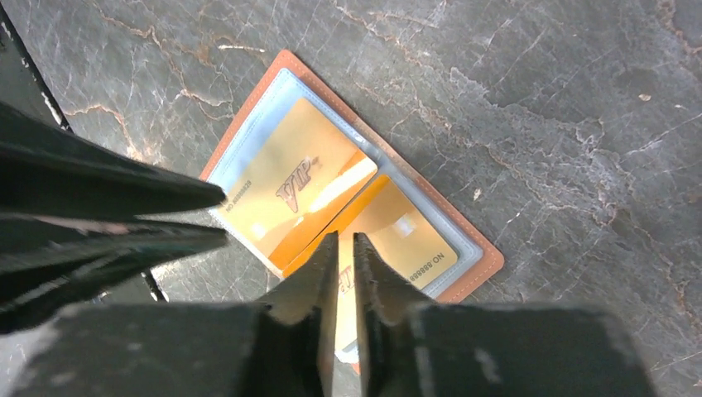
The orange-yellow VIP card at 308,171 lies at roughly 7.4 in from the camera.
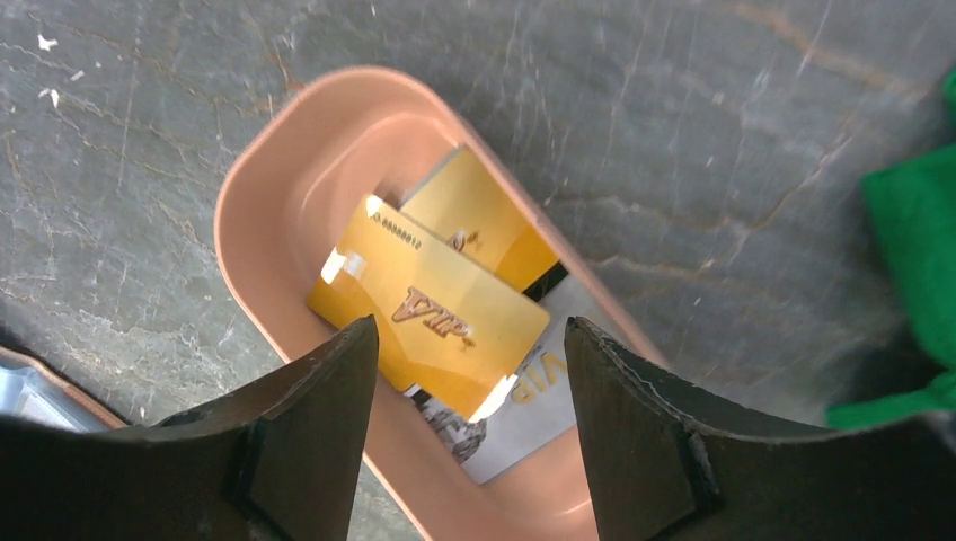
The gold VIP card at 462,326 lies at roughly 7.3 in from the camera.
